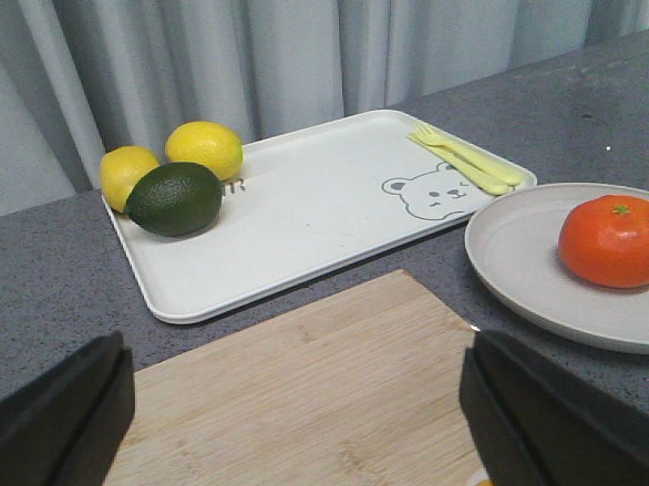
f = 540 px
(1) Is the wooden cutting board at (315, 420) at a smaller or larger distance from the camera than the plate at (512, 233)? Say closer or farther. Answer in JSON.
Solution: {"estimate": "closer"}
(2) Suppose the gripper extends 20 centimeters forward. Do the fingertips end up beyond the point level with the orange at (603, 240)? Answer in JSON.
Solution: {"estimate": false}
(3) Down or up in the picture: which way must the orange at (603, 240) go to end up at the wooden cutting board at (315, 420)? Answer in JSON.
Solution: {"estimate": "down"}
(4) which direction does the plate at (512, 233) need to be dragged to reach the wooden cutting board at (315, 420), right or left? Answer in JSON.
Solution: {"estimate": "left"}
